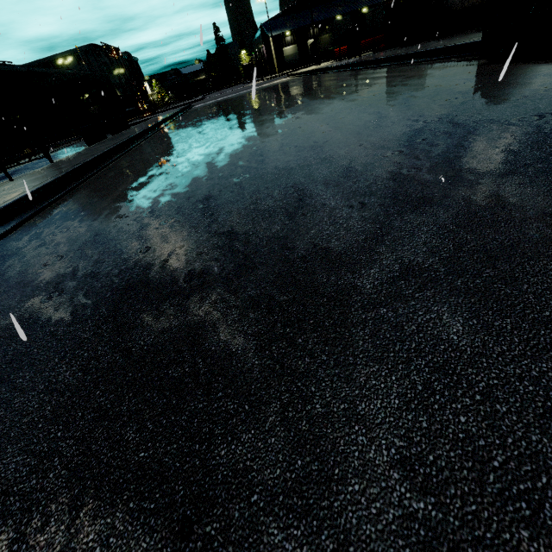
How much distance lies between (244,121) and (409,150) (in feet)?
22.8

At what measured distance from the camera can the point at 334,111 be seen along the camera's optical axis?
5.93 m

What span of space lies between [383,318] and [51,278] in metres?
2.88

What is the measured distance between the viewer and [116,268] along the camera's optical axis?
7.79ft

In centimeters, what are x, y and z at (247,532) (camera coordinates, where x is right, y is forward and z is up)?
(-8, 78, -73)

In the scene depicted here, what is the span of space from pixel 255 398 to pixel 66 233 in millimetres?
3767

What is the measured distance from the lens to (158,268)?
2188 mm

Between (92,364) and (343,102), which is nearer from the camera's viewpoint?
(92,364)

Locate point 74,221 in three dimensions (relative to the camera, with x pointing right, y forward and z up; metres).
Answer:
(-2.90, 3.97, 0.79)

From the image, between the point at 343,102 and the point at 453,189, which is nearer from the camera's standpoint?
the point at 453,189

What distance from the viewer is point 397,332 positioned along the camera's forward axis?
1.19 metres

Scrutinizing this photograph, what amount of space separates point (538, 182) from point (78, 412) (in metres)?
2.99

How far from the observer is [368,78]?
9.61m

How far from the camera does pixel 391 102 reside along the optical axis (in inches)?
206

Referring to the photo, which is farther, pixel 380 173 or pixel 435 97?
pixel 435 97

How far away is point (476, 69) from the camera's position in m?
5.78

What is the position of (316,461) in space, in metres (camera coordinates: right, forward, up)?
(0.13, 0.88, -0.59)

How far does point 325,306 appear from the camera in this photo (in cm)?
141

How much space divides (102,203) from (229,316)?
162 inches

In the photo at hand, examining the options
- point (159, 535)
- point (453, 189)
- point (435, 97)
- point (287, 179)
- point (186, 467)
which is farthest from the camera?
point (435, 97)

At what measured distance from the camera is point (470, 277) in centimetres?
133

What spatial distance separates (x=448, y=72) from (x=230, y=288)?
7.98 meters

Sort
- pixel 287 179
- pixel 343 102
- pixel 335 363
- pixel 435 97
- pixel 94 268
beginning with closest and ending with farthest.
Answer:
pixel 335 363, pixel 94 268, pixel 287 179, pixel 435 97, pixel 343 102
